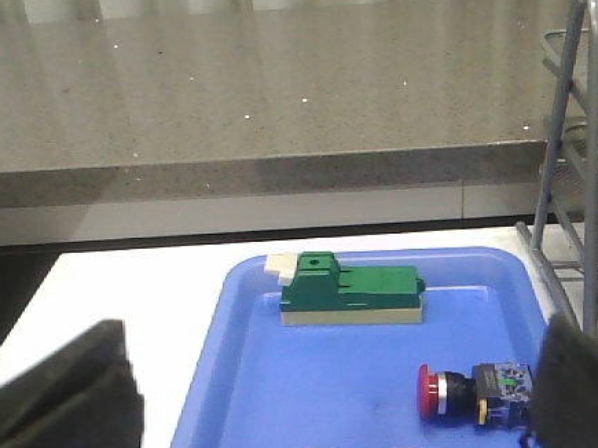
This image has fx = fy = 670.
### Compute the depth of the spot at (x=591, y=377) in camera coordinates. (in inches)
3.6 in

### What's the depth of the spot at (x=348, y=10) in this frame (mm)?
1147 mm

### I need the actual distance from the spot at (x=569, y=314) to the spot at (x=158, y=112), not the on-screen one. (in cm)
50.2 cm

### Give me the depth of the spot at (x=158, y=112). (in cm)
78.8 cm

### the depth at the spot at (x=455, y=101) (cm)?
73.5 cm

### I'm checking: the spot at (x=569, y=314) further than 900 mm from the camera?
no

